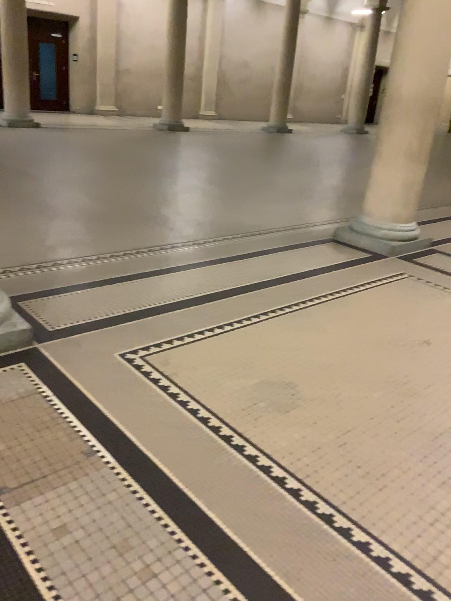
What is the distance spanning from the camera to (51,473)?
80.0 inches

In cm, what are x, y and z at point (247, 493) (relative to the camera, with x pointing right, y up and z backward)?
(8, -73, -204)

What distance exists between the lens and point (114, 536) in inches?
70.6

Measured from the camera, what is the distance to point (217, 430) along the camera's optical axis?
94.1 inches

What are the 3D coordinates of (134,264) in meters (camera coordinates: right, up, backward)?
(-0.73, 0.29, -4.32)

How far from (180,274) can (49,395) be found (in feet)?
6.13

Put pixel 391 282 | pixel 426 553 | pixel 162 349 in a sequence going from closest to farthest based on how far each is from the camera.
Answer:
pixel 426 553
pixel 162 349
pixel 391 282

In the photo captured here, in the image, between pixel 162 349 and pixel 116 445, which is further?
pixel 162 349

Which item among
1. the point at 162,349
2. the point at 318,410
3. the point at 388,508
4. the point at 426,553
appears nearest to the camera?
the point at 426,553

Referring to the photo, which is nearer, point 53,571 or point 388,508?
point 53,571

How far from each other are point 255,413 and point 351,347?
985mm

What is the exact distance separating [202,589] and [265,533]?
315 mm

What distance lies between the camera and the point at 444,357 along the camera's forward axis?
3264 mm

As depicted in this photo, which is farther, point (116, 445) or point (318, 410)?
point (318, 410)

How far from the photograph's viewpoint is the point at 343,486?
2117 millimetres

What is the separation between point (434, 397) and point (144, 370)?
1.52m

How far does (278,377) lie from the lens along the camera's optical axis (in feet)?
9.38

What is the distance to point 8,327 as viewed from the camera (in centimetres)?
287

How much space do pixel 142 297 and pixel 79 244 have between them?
1240 millimetres

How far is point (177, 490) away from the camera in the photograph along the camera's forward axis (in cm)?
202

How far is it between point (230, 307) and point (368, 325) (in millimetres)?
938

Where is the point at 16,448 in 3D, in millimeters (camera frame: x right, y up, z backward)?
(-836, -591, -2147)

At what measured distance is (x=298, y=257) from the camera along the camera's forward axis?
486cm
